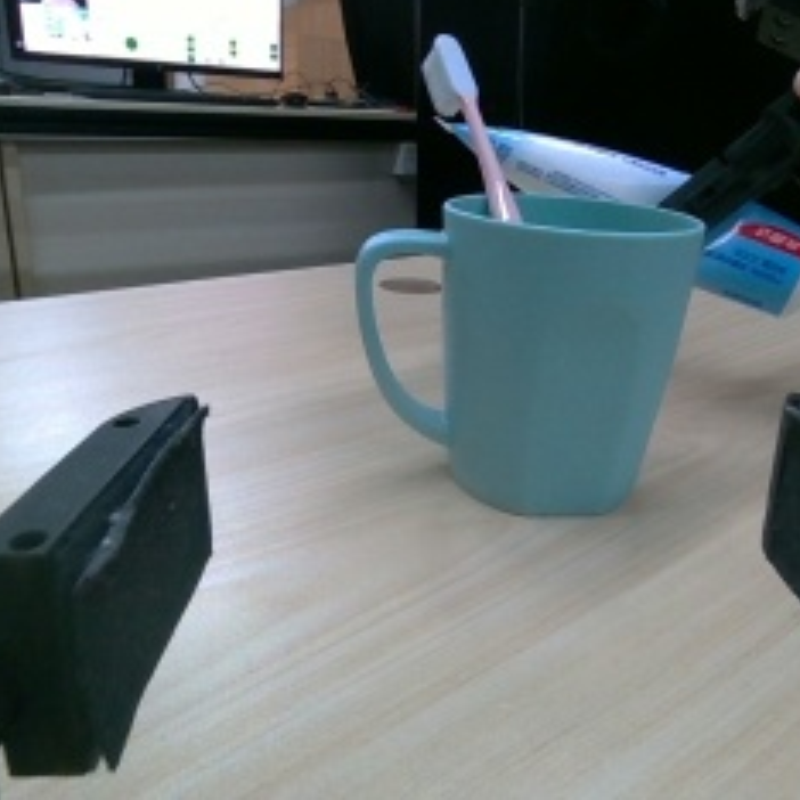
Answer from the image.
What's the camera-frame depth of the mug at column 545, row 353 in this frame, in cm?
23 cm
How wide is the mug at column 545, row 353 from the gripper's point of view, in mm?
104 mm
